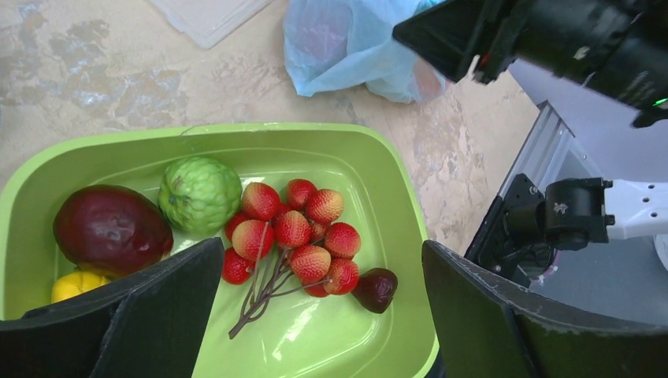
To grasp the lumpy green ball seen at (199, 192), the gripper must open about 0.071 m.
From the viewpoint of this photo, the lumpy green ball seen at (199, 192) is 0.290 m away.
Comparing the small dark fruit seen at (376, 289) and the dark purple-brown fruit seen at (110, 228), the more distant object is the small dark fruit.
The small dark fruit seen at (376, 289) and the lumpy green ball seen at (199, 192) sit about 0.210 m from each other.
